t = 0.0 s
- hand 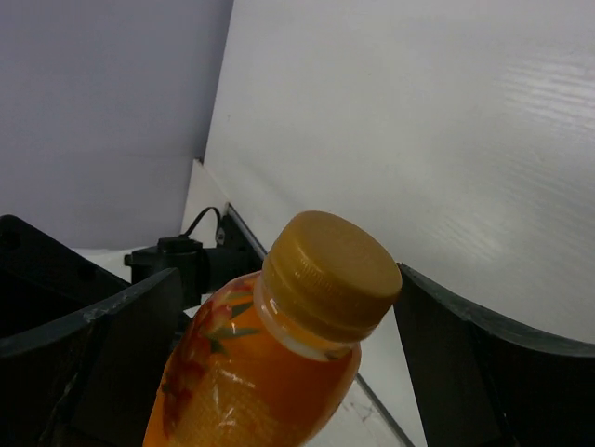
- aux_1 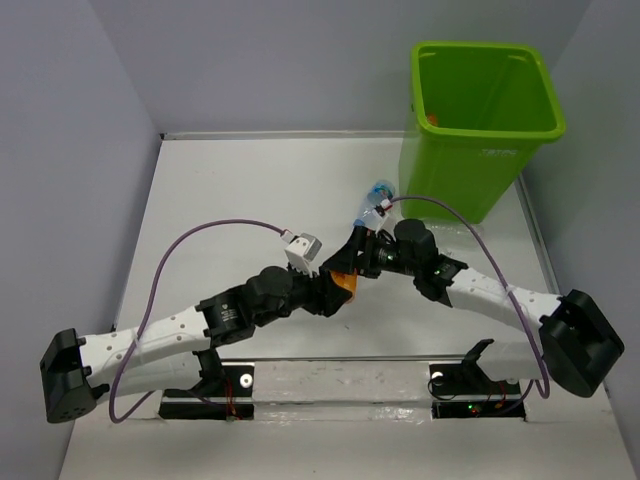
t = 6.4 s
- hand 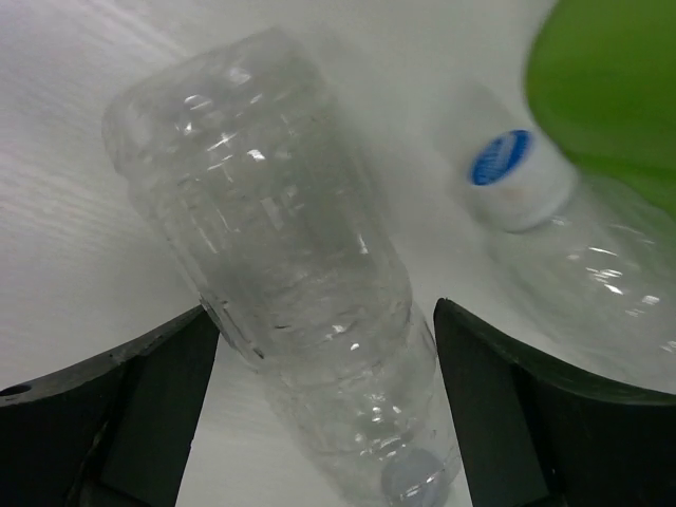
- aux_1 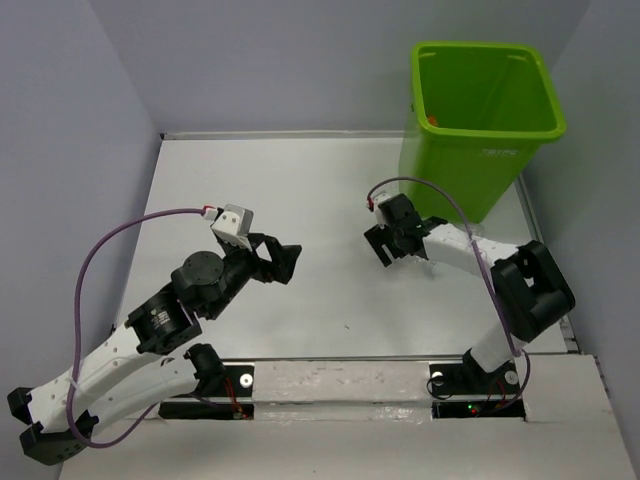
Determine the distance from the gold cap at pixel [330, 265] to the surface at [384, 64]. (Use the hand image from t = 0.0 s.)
25.8 centimeters

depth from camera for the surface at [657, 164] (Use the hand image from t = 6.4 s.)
12.9 centimeters

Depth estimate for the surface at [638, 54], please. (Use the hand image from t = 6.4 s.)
11.5 centimeters

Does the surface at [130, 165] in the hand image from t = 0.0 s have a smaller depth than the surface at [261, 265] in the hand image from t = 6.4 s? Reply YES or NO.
NO

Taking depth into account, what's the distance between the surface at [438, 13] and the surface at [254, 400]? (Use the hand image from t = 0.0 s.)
28.0 centimeters

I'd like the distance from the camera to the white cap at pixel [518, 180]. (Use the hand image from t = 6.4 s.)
13.7 centimeters

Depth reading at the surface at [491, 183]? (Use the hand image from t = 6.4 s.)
14.1 centimeters

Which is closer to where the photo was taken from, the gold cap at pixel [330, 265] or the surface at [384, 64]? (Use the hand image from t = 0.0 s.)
the gold cap at pixel [330, 265]

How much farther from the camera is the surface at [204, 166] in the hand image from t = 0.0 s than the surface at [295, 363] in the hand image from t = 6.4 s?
50.6 centimeters

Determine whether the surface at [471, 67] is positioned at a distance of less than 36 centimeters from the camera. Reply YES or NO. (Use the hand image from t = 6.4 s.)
YES

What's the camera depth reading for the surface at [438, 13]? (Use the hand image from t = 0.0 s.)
26.1 centimeters

